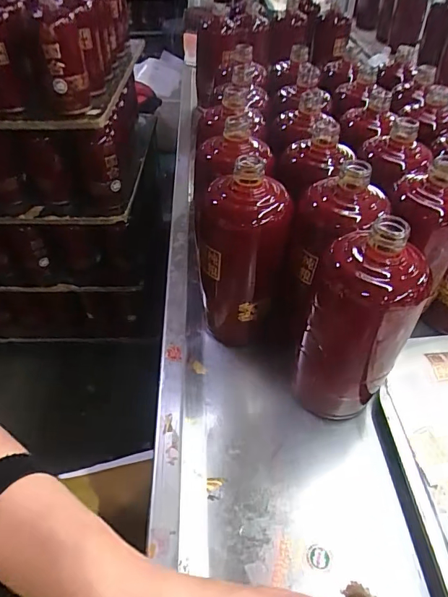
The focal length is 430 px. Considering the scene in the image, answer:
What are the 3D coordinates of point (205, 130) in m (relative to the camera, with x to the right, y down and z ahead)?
(-0.022, -0.201, 0.512)

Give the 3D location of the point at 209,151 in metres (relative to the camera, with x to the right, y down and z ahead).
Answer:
(-0.015, -0.154, 0.447)

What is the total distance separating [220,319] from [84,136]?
23.75 inches

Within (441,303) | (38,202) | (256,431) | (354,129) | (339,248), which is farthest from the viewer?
(38,202)

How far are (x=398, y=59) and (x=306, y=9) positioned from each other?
1.886ft

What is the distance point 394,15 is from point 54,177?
110.7cm

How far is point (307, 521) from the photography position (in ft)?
1.10

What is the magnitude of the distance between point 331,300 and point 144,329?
983mm

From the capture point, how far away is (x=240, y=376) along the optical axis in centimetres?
43.5

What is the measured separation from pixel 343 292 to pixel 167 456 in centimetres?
20.2

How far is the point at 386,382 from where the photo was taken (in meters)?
0.40

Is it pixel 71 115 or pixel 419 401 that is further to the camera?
pixel 71 115

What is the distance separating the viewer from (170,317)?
480 millimetres

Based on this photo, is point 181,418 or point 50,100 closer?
point 181,418

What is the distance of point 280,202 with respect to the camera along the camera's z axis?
1.216ft

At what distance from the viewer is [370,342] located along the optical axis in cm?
32.7

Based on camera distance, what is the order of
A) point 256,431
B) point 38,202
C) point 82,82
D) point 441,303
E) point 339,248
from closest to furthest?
point 339,248 → point 256,431 → point 441,303 → point 82,82 → point 38,202

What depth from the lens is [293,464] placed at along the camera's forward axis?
37.0 centimetres

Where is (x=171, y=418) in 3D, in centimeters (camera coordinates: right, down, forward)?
(-4.8, 11.0, 39.4)

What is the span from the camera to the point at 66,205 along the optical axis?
977mm

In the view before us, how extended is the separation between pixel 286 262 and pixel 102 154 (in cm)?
66.1

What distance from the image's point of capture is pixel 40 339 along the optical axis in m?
1.25

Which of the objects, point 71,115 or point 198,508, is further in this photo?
point 71,115
